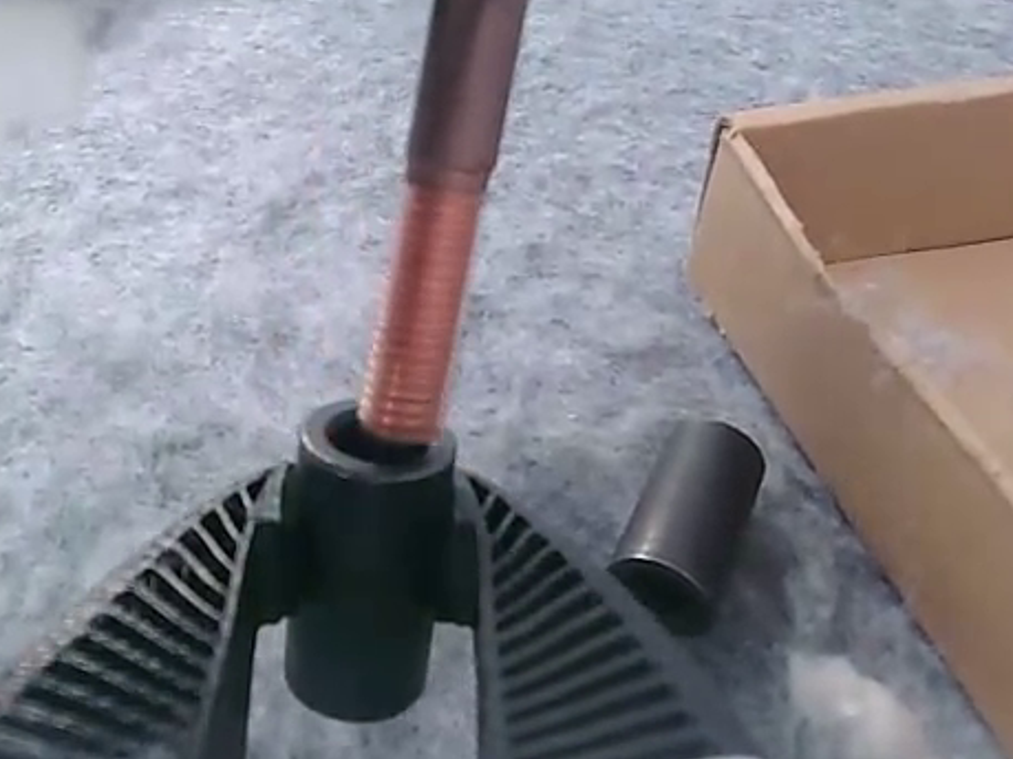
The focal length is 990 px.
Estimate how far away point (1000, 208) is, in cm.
23.7
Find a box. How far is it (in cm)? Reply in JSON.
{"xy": [852, 332], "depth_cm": 16.5}
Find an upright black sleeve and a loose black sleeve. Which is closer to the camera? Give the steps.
Upright black sleeve: at (360, 576), depth: about 11.1 cm
Loose black sleeve: at (691, 521), depth: about 16.3 cm
Compare the depths: 11.1 < 16.3
Closer to the camera: upright black sleeve
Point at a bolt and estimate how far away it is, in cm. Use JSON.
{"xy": [435, 257], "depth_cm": 10.5}
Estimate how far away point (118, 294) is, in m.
0.236
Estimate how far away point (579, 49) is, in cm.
35.0
